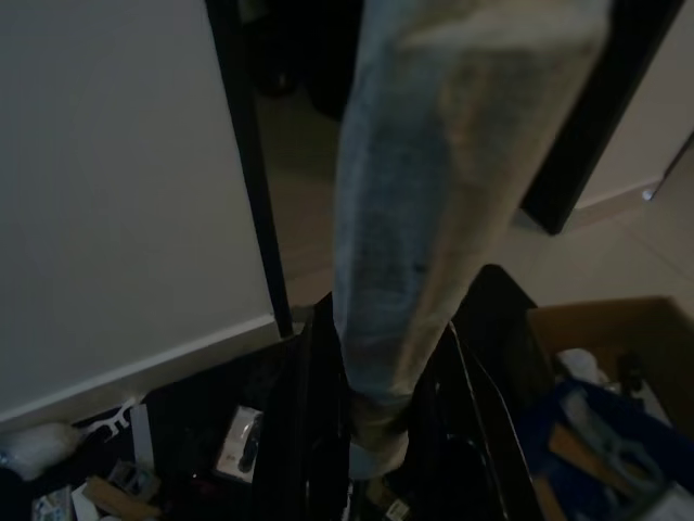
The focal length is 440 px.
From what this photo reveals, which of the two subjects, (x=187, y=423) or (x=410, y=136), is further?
(x=187, y=423)

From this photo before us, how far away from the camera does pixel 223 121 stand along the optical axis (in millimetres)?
420

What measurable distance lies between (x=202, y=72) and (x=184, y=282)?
0.861ft

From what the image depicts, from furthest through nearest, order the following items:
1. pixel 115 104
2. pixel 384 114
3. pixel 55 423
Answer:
pixel 55 423 > pixel 115 104 > pixel 384 114

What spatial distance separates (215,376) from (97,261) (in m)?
0.265

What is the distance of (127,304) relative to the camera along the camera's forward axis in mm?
525

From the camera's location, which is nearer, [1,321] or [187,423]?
[1,321]

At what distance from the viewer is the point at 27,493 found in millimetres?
535

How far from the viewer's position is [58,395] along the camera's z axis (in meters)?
0.568

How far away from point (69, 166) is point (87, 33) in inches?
4.72

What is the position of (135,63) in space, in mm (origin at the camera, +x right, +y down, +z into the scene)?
(-175, -162, 355)

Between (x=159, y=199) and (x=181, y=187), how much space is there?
0.084 ft

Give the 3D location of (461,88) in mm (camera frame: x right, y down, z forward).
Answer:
(11, -17, 43)

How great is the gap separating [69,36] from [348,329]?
38.0 centimetres

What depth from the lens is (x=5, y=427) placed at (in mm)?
552

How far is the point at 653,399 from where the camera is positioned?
0.595 metres

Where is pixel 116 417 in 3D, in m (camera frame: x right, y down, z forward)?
(-0.325, 0.221, 0.605)

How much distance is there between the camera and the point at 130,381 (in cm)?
60.4

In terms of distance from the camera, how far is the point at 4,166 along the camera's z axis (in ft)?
1.203

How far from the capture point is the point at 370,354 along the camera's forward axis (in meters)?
0.063

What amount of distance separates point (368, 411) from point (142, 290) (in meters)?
0.512

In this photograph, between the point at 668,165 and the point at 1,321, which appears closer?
the point at 1,321

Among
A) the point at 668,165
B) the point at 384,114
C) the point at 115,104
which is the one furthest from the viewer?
the point at 668,165
